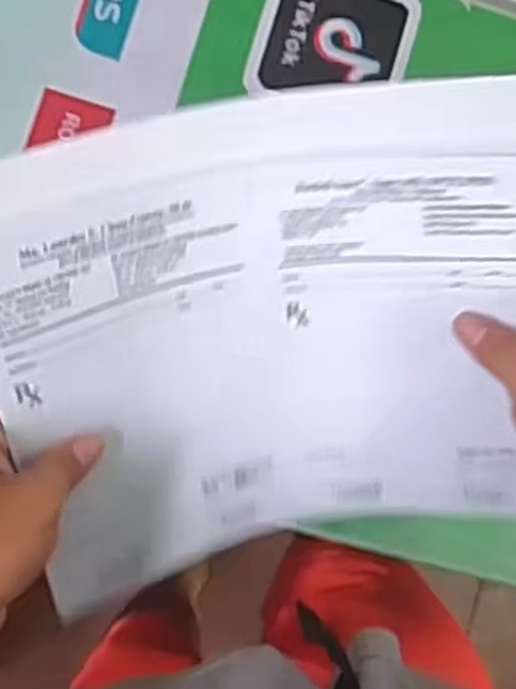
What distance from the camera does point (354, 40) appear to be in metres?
0.546

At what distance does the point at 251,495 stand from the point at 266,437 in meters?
0.039

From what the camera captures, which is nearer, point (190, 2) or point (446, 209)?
point (446, 209)

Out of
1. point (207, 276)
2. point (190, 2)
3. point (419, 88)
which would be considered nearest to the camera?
point (419, 88)

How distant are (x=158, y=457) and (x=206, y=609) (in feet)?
2.721

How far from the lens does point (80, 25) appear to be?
1.766ft

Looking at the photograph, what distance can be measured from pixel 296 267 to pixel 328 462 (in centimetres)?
12.2

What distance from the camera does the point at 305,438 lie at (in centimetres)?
50.1

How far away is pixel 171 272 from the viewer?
43.8 cm

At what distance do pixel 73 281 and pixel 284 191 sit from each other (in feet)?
0.350

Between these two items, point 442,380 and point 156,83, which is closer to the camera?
point 442,380

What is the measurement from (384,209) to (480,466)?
0.161 m

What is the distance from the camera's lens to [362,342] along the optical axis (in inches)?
18.32

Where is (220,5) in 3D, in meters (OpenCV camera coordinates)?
(-0.022, -0.208, 0.543)

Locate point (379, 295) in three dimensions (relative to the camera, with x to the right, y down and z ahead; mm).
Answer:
(62, -25, 450)

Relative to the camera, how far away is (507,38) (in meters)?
0.551

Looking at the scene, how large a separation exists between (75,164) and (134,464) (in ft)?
0.536

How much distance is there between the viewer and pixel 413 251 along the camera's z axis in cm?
43.2

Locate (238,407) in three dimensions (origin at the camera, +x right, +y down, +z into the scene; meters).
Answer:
(-0.010, 0.033, 0.487)

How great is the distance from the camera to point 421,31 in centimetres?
55.0

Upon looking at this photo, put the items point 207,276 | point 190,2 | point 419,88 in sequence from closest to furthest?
1. point 419,88
2. point 207,276
3. point 190,2

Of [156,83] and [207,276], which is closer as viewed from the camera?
[207,276]

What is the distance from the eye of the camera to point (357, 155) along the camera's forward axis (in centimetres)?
41.6
